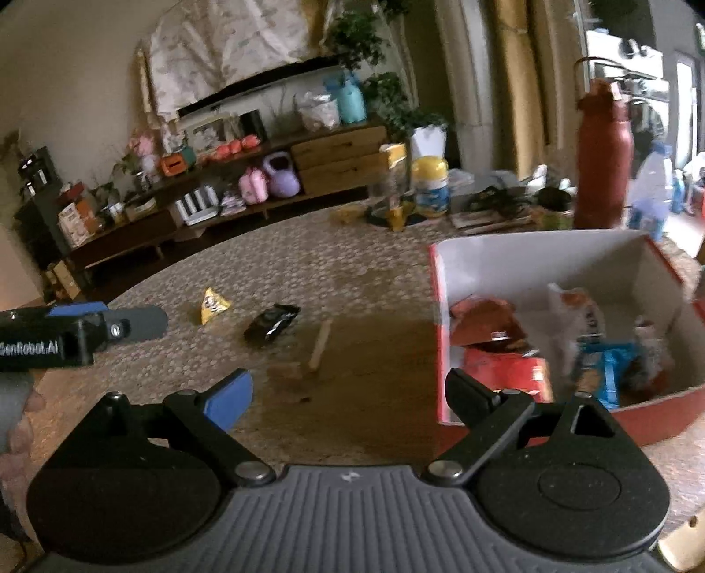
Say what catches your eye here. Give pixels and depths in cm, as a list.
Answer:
- yellow-lidded tub (430,185): 54.0 cm
- small stick (320,344): 39.7 cm
- potted plant (423,128): 150.0 cm
- red box (551,269): 32.2 cm
- low wooden sideboard (339,159): 161.4 cm
- black snack packet (271,324): 41.7 cm

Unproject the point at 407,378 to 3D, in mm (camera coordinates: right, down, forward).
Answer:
(62, 88, 338)

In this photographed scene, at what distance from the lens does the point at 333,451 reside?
29.0 centimetres

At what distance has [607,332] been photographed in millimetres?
299

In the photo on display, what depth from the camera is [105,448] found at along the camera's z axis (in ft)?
0.17

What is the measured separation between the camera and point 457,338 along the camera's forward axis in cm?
30.7

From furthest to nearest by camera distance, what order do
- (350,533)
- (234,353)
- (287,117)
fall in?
(287,117) → (234,353) → (350,533)

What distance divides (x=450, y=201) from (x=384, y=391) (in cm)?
39.2

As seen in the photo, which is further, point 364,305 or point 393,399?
point 364,305

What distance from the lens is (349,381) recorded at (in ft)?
1.16

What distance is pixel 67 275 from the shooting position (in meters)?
1.89

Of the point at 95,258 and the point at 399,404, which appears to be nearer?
the point at 399,404

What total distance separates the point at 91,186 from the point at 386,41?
2.29 m

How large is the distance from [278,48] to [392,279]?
1.64 meters

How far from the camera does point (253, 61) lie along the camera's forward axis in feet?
4.60

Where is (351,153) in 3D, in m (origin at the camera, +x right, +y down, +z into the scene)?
(0.014, -0.731, 1.596)

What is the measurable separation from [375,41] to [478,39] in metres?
0.52

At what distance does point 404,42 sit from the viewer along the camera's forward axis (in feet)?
4.38
